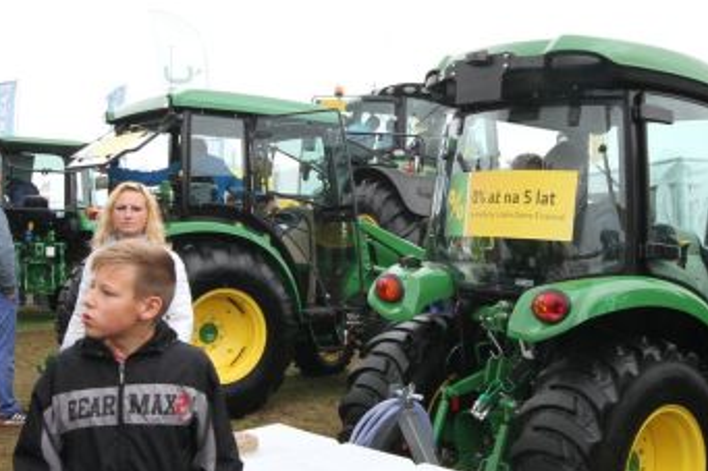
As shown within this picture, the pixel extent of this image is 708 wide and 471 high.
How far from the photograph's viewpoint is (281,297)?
635 cm

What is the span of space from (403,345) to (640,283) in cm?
103

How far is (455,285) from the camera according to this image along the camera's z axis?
377cm

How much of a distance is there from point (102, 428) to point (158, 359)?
0.61 feet

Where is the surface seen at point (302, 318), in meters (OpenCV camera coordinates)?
(-0.39, 0.64, 6.71)

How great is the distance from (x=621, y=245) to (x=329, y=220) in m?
3.73

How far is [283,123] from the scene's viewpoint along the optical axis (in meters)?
7.12

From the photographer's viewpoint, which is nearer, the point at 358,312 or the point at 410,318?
the point at 410,318

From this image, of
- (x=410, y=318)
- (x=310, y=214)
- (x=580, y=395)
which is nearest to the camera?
(x=580, y=395)

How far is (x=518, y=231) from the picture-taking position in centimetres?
340

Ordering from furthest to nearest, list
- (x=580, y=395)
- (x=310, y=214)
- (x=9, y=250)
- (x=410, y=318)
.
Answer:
(x=310, y=214) → (x=9, y=250) → (x=410, y=318) → (x=580, y=395)

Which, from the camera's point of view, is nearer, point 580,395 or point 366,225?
point 580,395

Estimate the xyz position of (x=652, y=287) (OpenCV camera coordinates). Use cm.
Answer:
(113, 19, 322)

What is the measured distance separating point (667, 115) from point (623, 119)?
214 millimetres

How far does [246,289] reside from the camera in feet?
20.5

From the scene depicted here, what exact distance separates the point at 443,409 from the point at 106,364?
1956mm

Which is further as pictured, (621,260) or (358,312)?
(358,312)

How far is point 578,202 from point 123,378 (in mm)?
2112

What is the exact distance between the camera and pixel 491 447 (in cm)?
374

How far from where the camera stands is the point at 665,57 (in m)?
3.46

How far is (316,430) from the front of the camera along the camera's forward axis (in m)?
5.87

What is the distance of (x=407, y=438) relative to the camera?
10.2ft

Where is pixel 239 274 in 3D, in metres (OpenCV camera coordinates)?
(-0.81, 0.28, 6.22)
